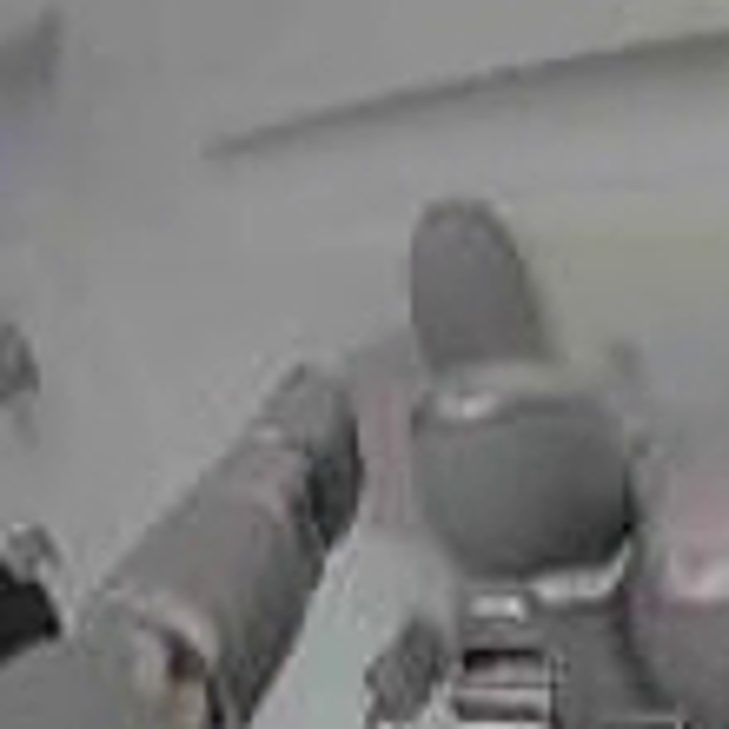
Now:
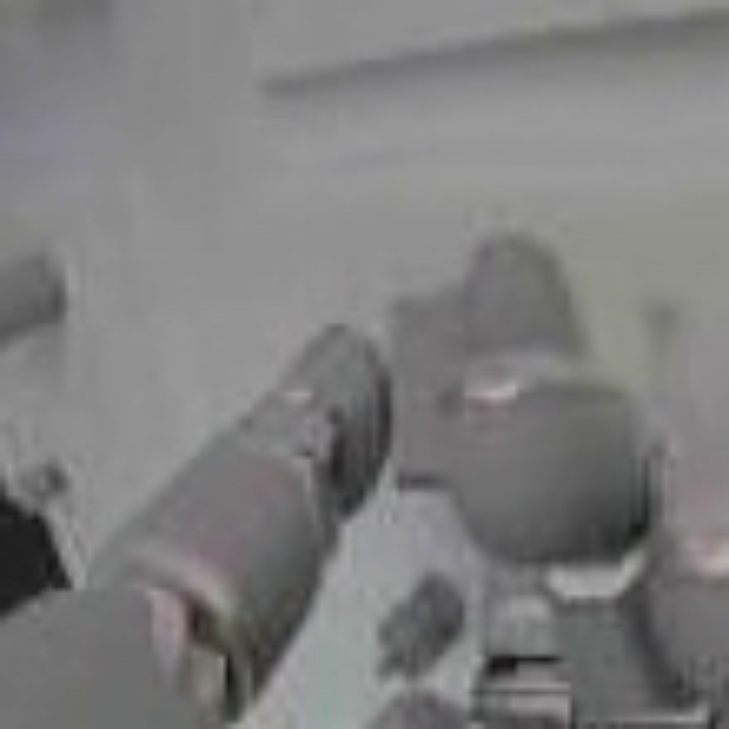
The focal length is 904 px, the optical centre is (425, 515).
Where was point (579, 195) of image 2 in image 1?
[530, 236]
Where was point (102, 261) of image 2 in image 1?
[70, 329]
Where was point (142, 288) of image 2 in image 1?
[110, 353]
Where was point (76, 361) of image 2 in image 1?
[53, 428]
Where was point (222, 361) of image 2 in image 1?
[193, 420]
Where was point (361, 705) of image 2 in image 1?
out of view
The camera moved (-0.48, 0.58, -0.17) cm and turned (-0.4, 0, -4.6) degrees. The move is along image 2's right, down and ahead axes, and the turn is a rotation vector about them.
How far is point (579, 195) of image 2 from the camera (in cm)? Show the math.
In image 1: (530, 236)
Lens distortion: too large to triangulate
Depth: about 12.3 cm
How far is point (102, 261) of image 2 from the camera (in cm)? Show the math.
In image 1: (70, 329)
Lens distortion: too large to triangulate
Depth: about 22.2 cm
